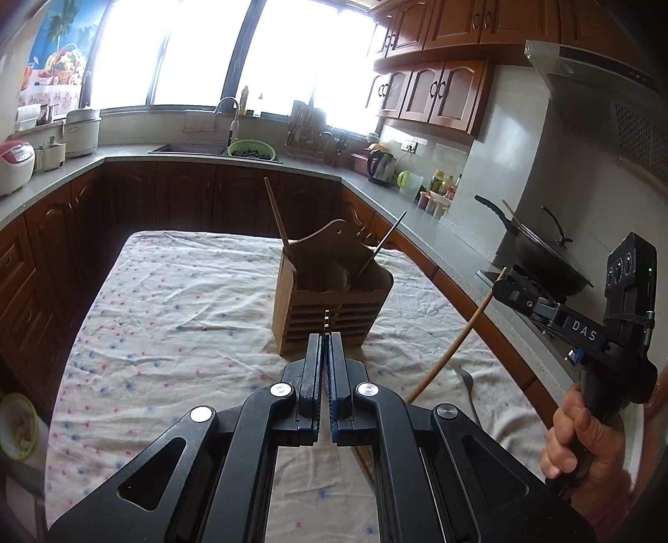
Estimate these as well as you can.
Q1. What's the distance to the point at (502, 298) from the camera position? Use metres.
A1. 0.174 m.

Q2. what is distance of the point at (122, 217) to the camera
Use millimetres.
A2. 1130 mm.

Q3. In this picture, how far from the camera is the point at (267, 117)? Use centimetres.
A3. 157.1 cm.

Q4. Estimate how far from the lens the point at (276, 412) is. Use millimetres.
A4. 67 mm.

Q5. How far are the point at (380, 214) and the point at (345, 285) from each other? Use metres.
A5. 0.809 m.

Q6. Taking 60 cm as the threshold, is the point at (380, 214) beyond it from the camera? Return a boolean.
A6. True

